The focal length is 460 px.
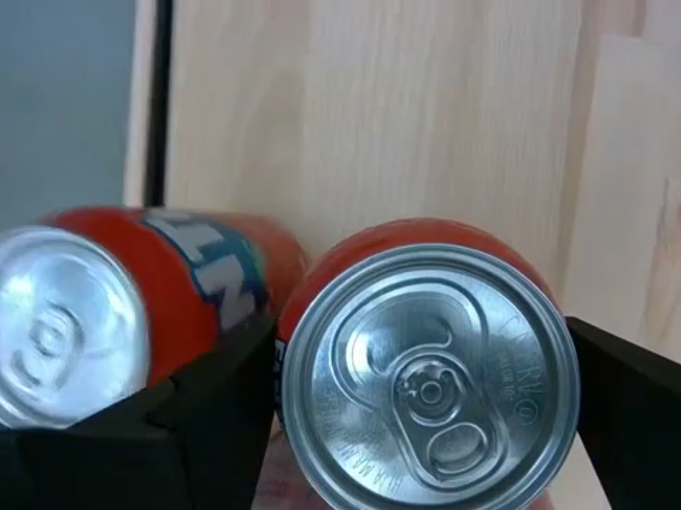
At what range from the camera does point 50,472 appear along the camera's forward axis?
0.042 m

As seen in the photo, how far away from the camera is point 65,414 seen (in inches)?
4.77

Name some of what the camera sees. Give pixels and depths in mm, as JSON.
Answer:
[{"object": "red can", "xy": [424, 376], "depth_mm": 86}]

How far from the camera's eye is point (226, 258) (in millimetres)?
149

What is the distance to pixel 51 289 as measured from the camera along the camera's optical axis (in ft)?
0.394

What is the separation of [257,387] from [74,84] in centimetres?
114.1

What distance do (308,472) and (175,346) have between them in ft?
0.168

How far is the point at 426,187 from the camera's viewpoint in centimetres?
21.2

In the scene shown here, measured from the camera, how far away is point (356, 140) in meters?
0.220

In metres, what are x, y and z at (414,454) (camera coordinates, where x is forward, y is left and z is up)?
(0.086, -0.014, -0.038)

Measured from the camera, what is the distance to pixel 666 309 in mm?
227

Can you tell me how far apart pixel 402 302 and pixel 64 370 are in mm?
89

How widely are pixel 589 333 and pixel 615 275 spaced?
17.0cm

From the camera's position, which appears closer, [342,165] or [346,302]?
[346,302]

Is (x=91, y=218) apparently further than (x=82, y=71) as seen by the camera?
No

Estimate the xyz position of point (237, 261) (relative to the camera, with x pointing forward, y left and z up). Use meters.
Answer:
(0.155, 0.033, -0.002)

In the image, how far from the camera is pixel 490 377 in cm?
8.6
